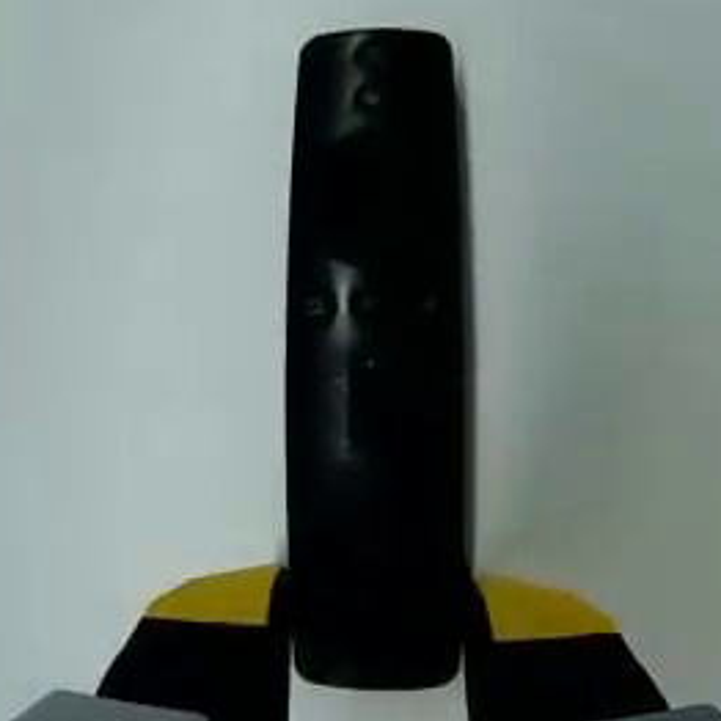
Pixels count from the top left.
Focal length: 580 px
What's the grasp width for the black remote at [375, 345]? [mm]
That'd be about 38 mm.
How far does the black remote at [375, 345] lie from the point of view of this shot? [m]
That's 0.116 m.
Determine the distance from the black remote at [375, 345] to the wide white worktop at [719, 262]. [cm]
Close to 9.0 cm.
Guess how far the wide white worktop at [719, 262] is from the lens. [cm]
It's about 13.2 cm away.
